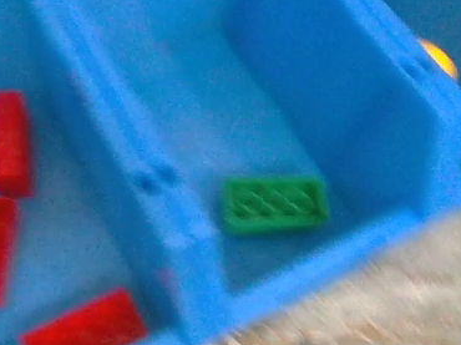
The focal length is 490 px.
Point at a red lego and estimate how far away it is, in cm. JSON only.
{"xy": [8, 148], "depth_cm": 30.3}
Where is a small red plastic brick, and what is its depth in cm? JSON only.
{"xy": [107, 324], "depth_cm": 27.3}
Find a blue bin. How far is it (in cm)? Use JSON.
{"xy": [186, 55], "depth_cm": 38.1}
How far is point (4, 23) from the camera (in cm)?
29.8
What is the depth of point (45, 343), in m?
0.267
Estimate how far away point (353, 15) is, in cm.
26.4
